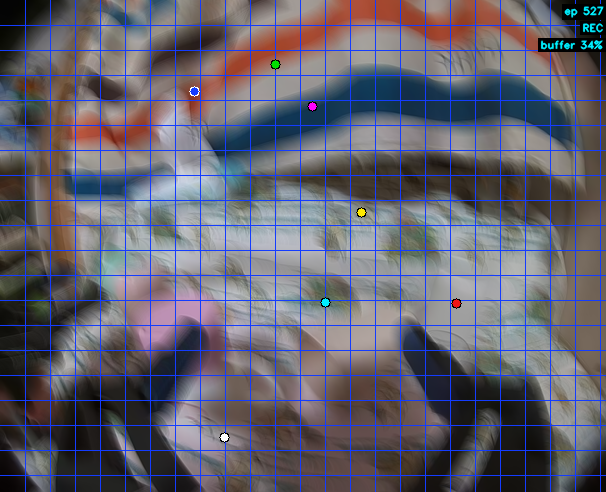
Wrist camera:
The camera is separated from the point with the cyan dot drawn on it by 34.1 cm.
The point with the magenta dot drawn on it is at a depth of 28.5 cm.
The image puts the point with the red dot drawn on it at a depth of 16.6 cm.
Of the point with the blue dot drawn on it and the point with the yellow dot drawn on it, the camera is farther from the point with the blue dot drawn on it.
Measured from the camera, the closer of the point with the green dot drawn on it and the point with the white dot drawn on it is the point with the white dot drawn on it.
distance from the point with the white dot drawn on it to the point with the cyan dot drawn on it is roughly 23.7 cm
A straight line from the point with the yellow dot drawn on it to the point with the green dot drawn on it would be 26.5 cm long.
